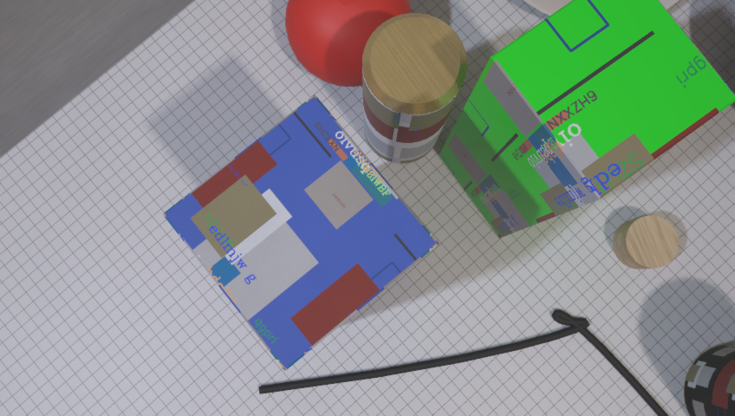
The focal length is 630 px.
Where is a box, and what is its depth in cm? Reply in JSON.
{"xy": [300, 231], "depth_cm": 23.1}
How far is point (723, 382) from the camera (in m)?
0.380
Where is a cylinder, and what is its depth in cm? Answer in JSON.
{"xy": [646, 243], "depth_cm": 41.5}
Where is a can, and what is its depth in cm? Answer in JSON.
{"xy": [410, 85], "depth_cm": 31.4}
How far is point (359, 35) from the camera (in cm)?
38.3
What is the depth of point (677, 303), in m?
0.433
